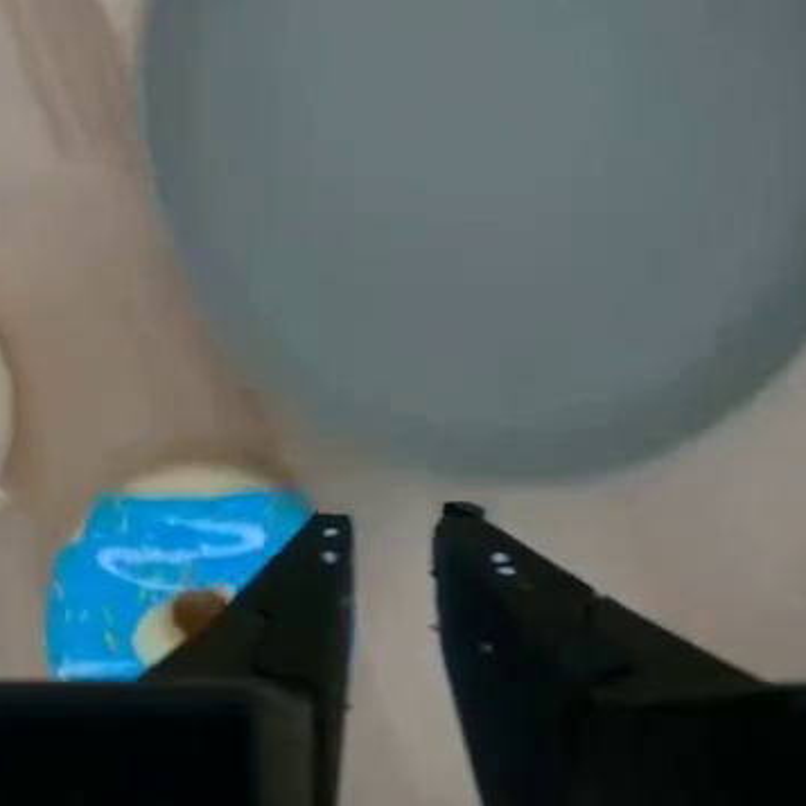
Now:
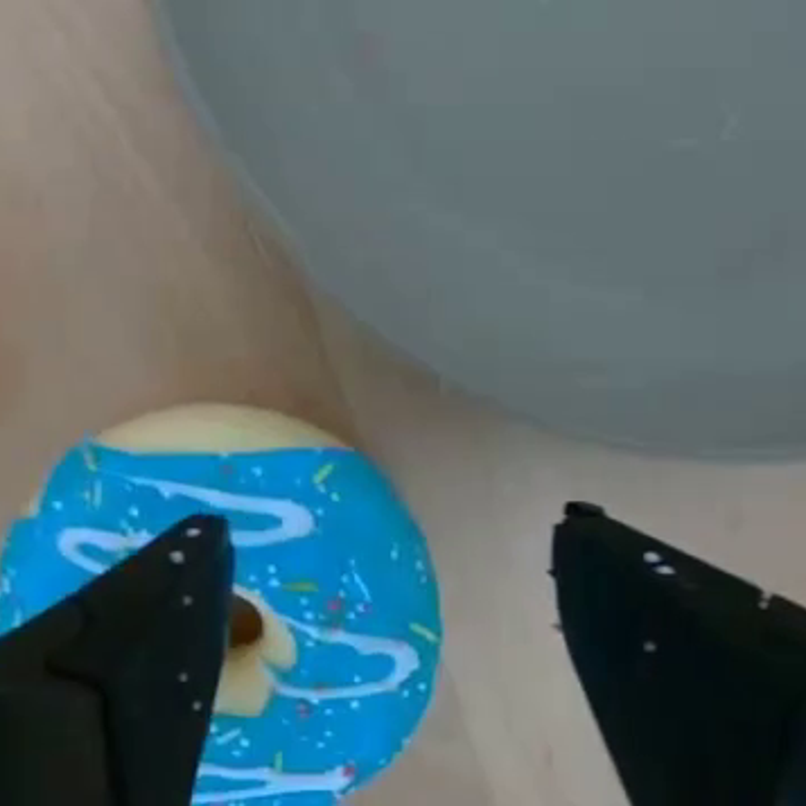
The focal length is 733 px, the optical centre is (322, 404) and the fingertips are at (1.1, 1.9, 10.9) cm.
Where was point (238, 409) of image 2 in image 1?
[214, 465]
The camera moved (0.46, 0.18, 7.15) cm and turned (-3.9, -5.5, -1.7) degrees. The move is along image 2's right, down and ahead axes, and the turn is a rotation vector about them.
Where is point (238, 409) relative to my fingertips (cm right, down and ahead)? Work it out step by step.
Same point in image 1: (214, 465)
Lens distortion: small
With the camera's turn undone = (214, 465) rotated by (3.9, 5.5, 1.7) degrees = (284, 412)
Shift in x = 284 − 238 = 46 px
Pixels from centre = 284 − 322 = -38 px
Depth = (focal length × move right − pixels from centre × move ahead) / shift = (733 × 0.46 − (-38) × 7.15) / 46 = (337.18 − (-271.7)) / 46 = 608.88 / 46 = 13.2 cm
Right of the camera = (x − centre x) × depth / focal length = (238 − 322) × 13.2 / 733 = -1.5 cm
Down from the camera = (y − centre y) × depth / focal length = (409 − 404) × 13.2 / 733 = 0.1 cm
Offset = (right, down, depth) − fingertips = (-1.5, 0.1, 13.2) − (1.1, 1.9, 10.9) = (-2.6, -1.8, 2.3) cm
Would the fingertips close on that exact spot? no
